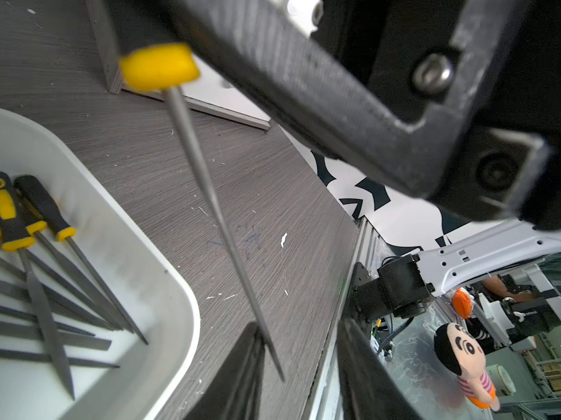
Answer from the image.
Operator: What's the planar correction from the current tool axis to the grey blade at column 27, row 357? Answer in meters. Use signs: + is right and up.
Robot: -0.190, -0.079
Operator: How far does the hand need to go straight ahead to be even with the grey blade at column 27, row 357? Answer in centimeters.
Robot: 3.9
